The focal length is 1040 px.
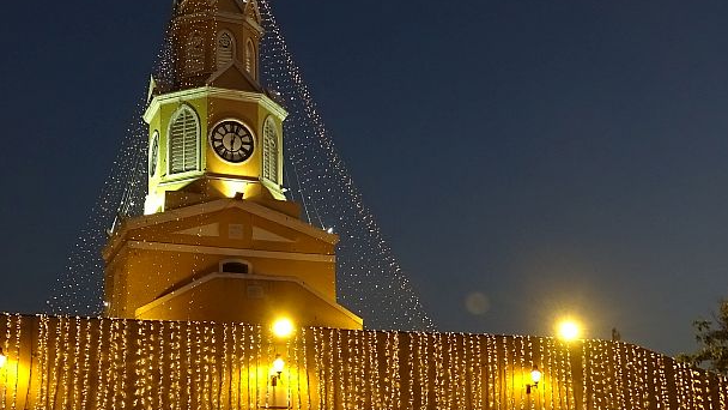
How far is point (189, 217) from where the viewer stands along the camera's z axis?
32.4 metres

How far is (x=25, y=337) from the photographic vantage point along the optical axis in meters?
20.7

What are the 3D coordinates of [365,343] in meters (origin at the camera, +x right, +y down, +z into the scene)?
(0.03, 3.21, 23.97)

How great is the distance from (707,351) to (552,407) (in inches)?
470

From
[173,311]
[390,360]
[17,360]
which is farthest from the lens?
[173,311]

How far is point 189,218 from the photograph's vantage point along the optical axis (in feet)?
106

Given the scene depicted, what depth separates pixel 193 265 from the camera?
105ft

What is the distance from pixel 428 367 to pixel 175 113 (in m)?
15.7

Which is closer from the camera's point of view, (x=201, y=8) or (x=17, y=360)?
(x=17, y=360)

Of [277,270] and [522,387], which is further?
[277,270]

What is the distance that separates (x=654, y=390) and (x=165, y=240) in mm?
14912

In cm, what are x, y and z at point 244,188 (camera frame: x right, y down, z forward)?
(-404, -55, 3481)

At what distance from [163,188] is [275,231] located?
436 cm

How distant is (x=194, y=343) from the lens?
22209 mm

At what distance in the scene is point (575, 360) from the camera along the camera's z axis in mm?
25940

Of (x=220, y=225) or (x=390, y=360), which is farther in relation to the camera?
(x=220, y=225)

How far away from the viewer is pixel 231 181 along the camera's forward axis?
34.8m

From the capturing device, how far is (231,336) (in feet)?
74.0

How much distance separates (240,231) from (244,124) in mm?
4631

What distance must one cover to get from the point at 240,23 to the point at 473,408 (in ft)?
60.7

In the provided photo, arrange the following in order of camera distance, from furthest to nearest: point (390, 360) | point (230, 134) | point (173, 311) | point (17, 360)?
point (230, 134)
point (173, 311)
point (390, 360)
point (17, 360)

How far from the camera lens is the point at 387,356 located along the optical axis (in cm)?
2410

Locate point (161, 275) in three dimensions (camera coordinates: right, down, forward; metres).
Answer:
(-6.30, 2.17, 31.73)
